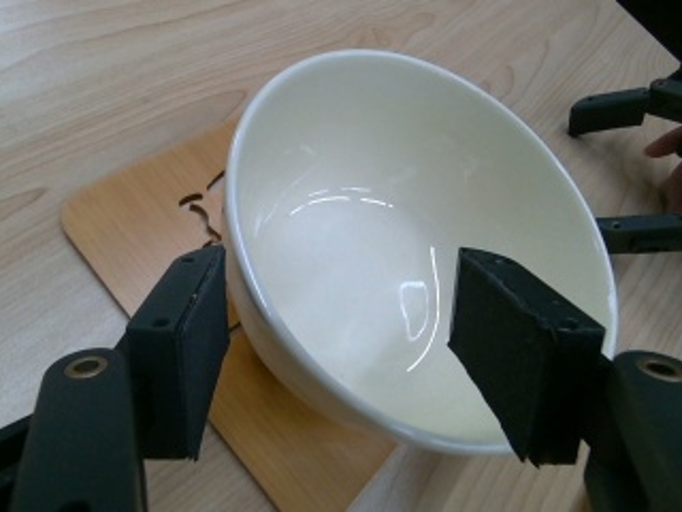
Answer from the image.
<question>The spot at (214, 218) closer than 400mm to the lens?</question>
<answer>Yes.</answer>
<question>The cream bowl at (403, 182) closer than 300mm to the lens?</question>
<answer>Yes.</answer>
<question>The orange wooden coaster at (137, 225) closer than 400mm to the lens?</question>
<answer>Yes.</answer>
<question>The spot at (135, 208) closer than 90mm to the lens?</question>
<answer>No.</answer>
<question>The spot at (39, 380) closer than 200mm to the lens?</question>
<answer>Yes.</answer>
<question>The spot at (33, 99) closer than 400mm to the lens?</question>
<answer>Yes.</answer>
